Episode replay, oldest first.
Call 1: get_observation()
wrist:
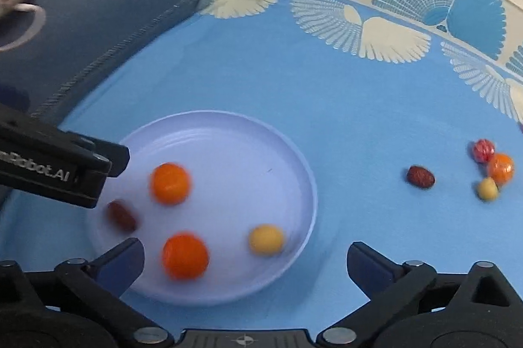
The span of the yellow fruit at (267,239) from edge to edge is 3 cm.
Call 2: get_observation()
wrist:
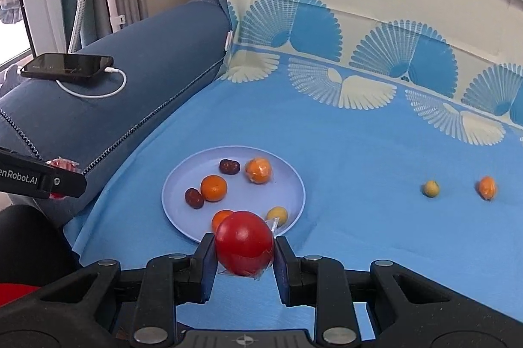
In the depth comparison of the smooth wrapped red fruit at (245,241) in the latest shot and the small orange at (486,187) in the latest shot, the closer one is the smooth wrapped red fruit.
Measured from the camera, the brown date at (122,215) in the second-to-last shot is 26 cm away.
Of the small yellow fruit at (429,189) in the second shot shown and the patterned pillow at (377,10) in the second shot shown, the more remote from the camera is the patterned pillow.
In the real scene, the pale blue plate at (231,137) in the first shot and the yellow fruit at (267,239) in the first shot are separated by 12 cm, point to point.
